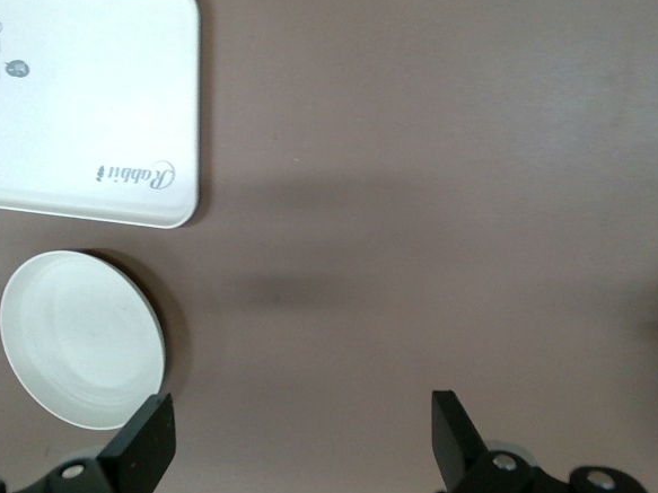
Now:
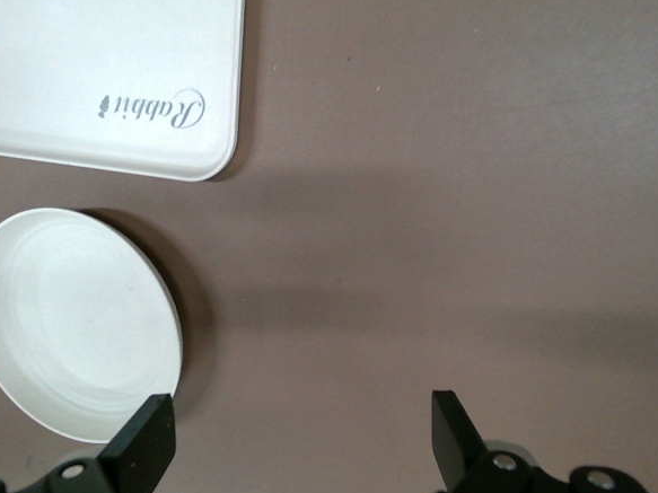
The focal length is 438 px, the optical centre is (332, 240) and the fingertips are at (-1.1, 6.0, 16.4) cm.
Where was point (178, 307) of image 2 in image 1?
[161, 322]
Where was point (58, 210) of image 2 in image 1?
[67, 252]
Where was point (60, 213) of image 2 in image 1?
[68, 254]
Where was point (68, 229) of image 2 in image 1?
[75, 265]
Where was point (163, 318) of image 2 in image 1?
[150, 331]
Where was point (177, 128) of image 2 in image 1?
[155, 188]
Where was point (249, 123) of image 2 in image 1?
[208, 183]
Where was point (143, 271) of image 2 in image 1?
[133, 295]
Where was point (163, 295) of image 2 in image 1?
[149, 313]
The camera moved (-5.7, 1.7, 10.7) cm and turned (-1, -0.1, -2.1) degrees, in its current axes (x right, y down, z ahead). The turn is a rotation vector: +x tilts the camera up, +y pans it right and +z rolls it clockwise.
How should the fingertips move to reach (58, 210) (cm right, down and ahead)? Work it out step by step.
Same point in image 1: (67, 252)
Lens distortion: small
Corrected for the turn = (67, 252) rotated by (1, 0.1, 2.1) degrees = (68, 235)
Parallax in y = 235 - 210 = 25 px
Pixels from centre = 235 - 240 = -5 px
Depth = (focal length · move down - pixels from centre · move ahead) / parallax = (438 · 1.7 - (-5) · 10.7) / 25 = (744.6 - (-53.5)) / 25 = 798.1 / 25 = 31.9 cm
Right of the camera ≈ -20.2 cm
Down from the camera ≈ -2.3 cm
From the fingertips = (right, down, depth) - fingertips = (-20.2, -2.3, 31.9) - (-1.1, 6.0, 16.4) = (-19.1, -8.3, 15.5) cm
Between the fingers? no
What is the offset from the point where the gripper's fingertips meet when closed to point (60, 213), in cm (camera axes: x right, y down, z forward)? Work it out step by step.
Same point in image 1: (68, 254)
Lens distortion: small
Corrected for the turn = (68, 254) rotated by (1, 0.1, 2.1) degrees = (69, 237)
Parallax in y = 237 - 213 = 24 px
Pixels from centre = 237 - 240 = -3 px
Depth = (focal length · move down - pixels from centre · move ahead) / parallax = (438 · 1.7 - (-3) · 10.7) / 24 = (744.6 - (-32.1)) / 24 = 776.7 / 24 = 32.4 cm
Right of the camera ≈ -20.3 cm
Down from the camera ≈ -2.0 cm
From the fingertips = (right, down, depth) - fingertips = (-20.3, -2.0, 32.4) - (-1.1, 6.0, 16.4) = (-19.2, -8.0, 16.0) cm
Between the fingers? no
